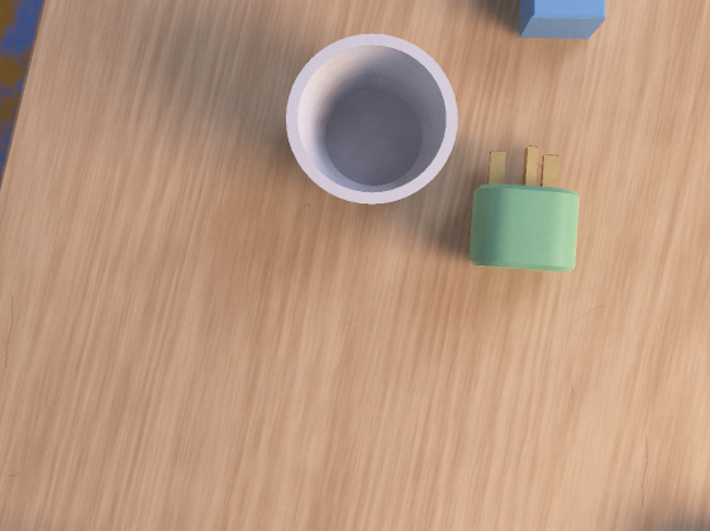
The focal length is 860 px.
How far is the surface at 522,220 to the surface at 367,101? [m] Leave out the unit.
0.085
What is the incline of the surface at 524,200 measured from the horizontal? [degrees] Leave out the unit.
0
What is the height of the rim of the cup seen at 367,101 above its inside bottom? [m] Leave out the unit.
0.045
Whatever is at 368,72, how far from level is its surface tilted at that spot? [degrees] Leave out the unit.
80
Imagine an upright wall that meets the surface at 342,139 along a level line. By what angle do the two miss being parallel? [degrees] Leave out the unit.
90
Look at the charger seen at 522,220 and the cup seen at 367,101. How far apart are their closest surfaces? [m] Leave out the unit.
0.019
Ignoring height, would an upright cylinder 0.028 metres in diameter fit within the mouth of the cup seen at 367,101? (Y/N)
Y.
